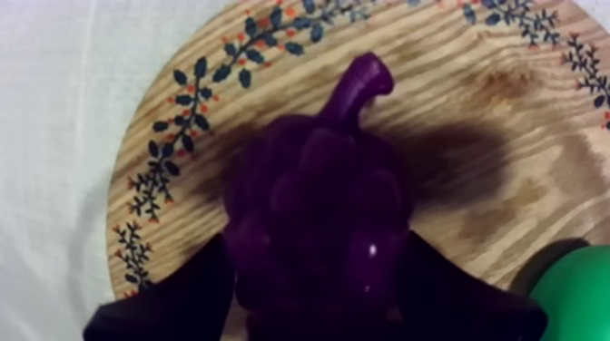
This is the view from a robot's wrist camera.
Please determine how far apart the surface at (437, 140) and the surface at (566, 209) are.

Around 0.079 m

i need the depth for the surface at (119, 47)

Around 0.159 m

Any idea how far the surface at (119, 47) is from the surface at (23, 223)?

Around 0.149 m

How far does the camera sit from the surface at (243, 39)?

Around 0.137 m

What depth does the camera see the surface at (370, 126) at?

Around 0.143 m

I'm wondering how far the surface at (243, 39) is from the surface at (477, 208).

Around 0.126 m

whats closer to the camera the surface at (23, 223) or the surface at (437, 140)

The surface at (437, 140)

